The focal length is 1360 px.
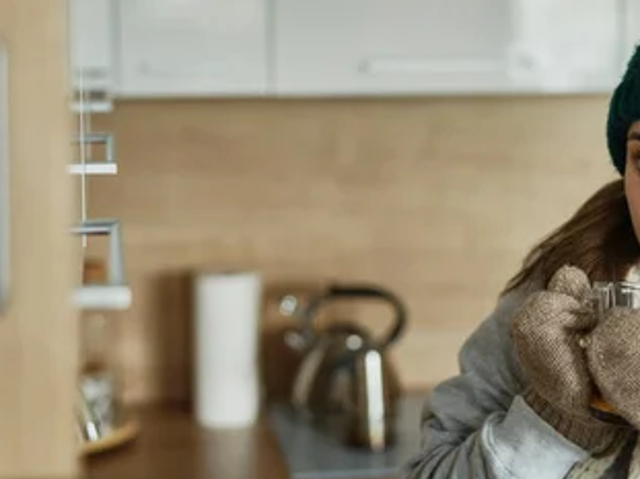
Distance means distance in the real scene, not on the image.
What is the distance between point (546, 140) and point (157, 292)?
790 mm

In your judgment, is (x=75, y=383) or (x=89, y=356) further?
(x=89, y=356)

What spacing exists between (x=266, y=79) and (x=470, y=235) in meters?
0.60

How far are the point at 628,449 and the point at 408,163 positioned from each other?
1.33 metres

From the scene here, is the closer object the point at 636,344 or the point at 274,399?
the point at 636,344

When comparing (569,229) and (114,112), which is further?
(114,112)

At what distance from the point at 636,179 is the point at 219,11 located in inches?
41.7

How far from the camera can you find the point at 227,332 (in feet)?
7.92

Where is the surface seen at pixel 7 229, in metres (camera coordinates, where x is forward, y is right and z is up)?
(0.53, -0.12, 0.00)

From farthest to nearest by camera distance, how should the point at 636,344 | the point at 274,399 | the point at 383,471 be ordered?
the point at 274,399 > the point at 383,471 > the point at 636,344

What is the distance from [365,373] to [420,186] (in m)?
0.45

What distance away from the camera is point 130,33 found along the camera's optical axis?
2.16 meters

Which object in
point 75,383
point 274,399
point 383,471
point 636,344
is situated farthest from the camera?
point 274,399

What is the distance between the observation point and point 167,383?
2571 millimetres

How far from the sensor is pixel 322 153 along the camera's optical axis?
2550 mm

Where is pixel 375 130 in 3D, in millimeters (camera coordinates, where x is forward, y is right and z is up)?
(2557, 105, 205)

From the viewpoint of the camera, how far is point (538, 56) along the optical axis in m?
2.23

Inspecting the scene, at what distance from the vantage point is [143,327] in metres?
2.55

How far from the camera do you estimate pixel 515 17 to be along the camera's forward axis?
2.22m

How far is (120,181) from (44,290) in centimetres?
196

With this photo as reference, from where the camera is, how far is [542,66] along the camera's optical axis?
2.24m

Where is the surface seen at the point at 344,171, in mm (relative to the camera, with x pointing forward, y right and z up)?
(2560, 47, 128)

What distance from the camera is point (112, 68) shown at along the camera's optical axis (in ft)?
7.10
